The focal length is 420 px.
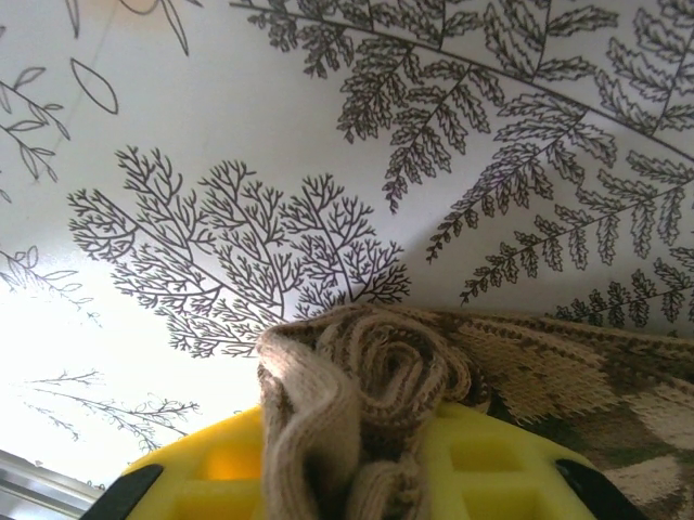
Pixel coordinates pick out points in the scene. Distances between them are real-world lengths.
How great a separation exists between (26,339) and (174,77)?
0.271 feet

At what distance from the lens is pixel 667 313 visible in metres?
0.084

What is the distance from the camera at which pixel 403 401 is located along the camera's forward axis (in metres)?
0.071

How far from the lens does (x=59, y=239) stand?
8.7 cm

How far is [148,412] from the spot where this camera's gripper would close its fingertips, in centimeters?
6.4

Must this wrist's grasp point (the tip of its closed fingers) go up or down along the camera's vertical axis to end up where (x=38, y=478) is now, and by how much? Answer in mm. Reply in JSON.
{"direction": "down", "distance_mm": 42}

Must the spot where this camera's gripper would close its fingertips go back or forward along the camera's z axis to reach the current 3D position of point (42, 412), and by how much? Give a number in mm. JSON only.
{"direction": "forward", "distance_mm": 29}

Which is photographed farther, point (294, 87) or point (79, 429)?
point (79, 429)

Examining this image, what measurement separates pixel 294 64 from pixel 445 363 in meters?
0.057

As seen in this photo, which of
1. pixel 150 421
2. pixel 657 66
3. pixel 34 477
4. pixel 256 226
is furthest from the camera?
pixel 34 477

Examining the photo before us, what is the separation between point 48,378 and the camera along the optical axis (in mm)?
114

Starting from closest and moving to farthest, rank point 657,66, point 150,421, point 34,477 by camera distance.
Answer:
point 657,66, point 150,421, point 34,477

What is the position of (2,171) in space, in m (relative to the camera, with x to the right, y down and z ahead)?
(-0.066, -0.017, 0.079)

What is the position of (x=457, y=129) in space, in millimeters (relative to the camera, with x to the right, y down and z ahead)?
(17, -21, 68)

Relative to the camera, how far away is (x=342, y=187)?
0.247 ft

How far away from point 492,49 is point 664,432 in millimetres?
74

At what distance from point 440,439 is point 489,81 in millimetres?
58

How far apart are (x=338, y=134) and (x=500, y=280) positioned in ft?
0.138

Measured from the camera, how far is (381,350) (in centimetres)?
7.8

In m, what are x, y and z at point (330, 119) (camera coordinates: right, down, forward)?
(-0.003, -0.023, 0.069)

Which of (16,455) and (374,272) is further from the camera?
(16,455)

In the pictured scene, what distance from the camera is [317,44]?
6.3 centimetres

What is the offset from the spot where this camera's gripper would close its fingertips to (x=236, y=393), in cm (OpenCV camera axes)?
(-3.2, 0.0, 1.6)

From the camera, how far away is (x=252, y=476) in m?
0.074

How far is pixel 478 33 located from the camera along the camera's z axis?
60mm

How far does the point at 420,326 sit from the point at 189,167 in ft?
0.173

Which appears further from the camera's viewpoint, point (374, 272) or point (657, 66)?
point (374, 272)
